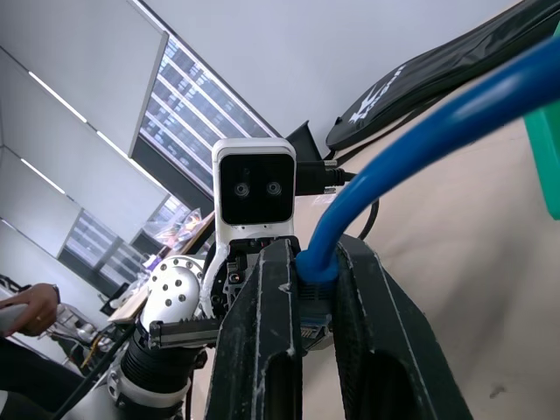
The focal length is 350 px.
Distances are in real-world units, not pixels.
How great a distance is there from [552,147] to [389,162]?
0.17m

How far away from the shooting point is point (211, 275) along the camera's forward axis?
208 millimetres

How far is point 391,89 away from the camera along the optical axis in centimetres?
59.5

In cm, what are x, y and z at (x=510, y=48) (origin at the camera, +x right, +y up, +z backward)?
(25.4, 17.4, -36.7)

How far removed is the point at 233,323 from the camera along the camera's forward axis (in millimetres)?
65

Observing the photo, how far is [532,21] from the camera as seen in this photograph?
13.49 inches

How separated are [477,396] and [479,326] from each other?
0.04 metres

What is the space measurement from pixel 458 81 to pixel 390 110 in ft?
0.41

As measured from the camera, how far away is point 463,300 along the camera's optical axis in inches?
8.21

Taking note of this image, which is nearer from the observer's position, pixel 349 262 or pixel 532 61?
pixel 532 61

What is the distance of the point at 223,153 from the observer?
182 mm

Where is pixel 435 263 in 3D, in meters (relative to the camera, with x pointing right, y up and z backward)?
(0.117, -0.039, -0.250)

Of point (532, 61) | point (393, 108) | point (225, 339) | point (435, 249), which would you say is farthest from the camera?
point (393, 108)

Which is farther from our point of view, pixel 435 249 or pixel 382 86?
pixel 382 86

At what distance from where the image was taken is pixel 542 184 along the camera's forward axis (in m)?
0.17

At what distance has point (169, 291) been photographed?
0.26 meters

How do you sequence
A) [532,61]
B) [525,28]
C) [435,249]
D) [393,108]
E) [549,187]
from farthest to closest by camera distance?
[393,108] → [525,28] → [435,249] → [549,187] → [532,61]

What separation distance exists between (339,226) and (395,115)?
0.53 meters

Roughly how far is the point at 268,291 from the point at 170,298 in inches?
8.23

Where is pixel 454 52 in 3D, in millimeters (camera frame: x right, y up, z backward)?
(250, 221, -477)

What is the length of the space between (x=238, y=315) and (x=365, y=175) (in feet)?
0.12

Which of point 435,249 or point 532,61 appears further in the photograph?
point 435,249

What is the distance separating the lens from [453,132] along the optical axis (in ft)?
0.14
